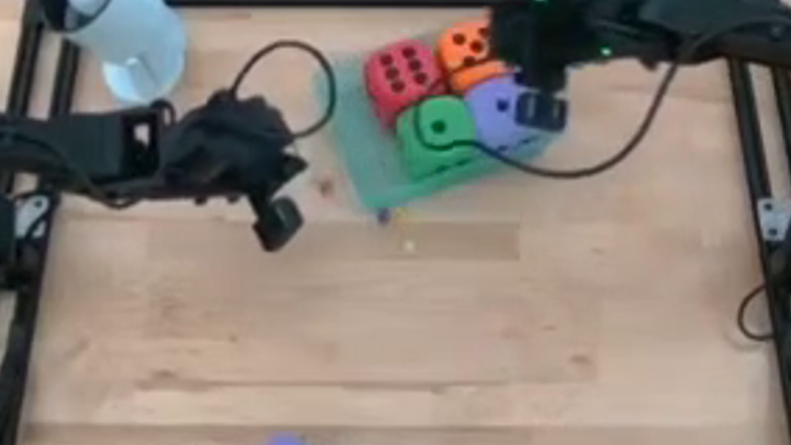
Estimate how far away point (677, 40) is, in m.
0.74
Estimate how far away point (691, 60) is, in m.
0.75
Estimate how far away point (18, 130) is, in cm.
75.5
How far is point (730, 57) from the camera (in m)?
0.74
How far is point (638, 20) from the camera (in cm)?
74.3
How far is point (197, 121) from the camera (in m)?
0.78
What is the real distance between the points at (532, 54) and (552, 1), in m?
0.08
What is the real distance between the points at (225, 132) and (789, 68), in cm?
47.9
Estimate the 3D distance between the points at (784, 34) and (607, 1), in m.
0.15
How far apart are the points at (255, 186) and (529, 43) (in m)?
0.31
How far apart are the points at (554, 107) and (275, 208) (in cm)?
29.9
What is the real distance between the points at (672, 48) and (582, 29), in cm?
10.1
